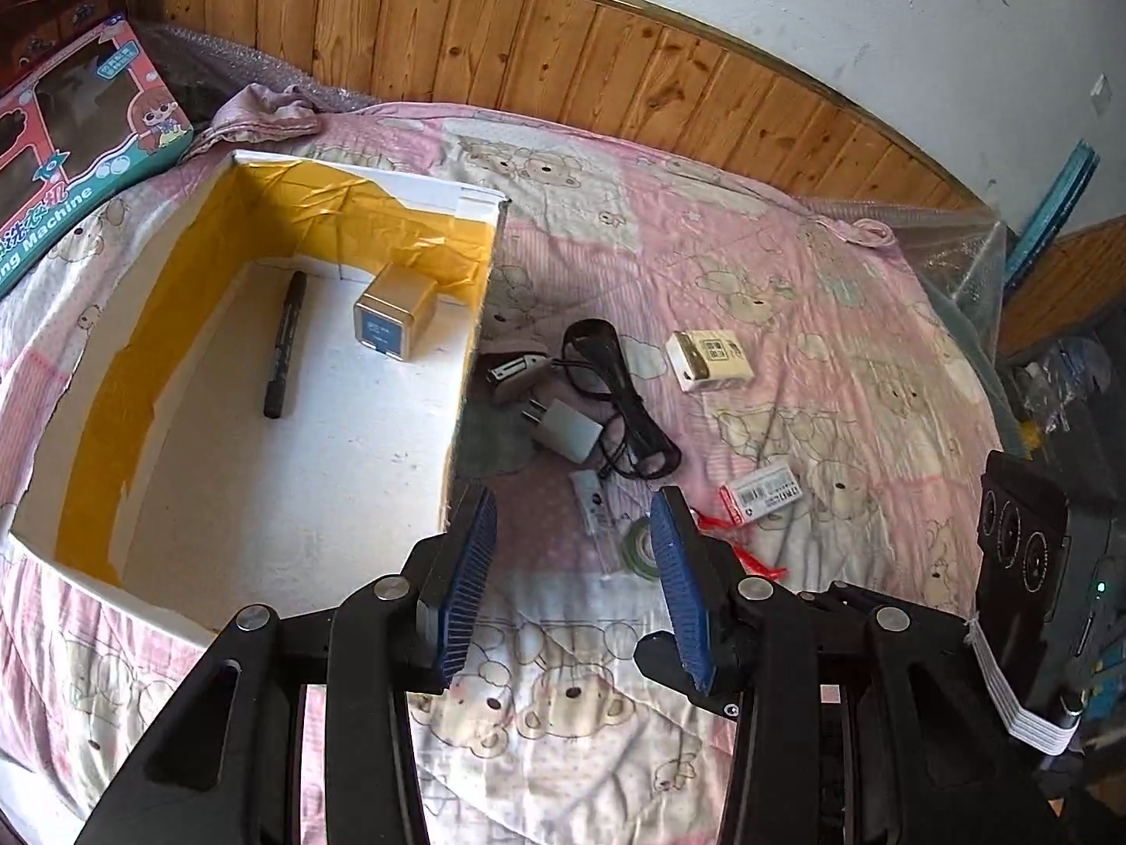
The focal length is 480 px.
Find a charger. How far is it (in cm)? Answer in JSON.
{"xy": [565, 431], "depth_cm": 34.0}
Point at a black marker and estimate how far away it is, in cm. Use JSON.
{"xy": [272, 406], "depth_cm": 28.6}
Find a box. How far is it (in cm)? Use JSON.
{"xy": [186, 507], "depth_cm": 23.1}
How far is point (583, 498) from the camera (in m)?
0.330
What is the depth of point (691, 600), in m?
0.080
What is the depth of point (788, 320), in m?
0.537
